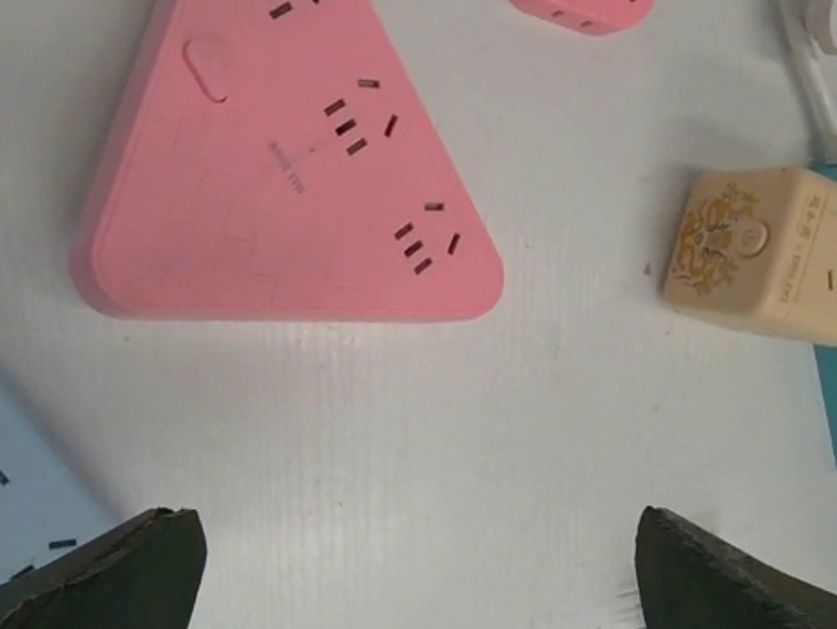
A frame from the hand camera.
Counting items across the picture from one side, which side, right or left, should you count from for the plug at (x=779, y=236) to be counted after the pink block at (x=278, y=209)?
left

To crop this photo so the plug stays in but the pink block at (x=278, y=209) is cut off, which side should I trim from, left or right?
left

